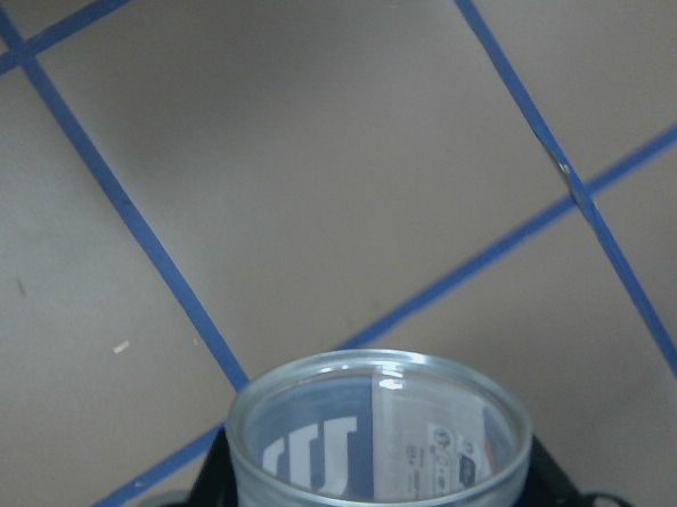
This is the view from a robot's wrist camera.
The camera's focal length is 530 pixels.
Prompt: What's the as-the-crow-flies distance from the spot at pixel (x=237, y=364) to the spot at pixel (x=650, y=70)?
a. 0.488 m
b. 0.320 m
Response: b

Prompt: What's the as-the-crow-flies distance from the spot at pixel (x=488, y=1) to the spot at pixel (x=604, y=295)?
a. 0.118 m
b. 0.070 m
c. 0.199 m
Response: c

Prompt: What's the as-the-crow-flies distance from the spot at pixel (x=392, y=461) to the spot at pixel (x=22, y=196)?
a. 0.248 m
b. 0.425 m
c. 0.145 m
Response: a

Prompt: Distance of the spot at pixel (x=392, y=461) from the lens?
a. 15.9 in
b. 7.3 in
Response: b

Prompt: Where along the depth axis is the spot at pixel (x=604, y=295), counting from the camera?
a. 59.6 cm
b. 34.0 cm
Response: b

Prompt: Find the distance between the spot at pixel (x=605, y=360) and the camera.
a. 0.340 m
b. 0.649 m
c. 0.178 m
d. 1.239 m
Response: a

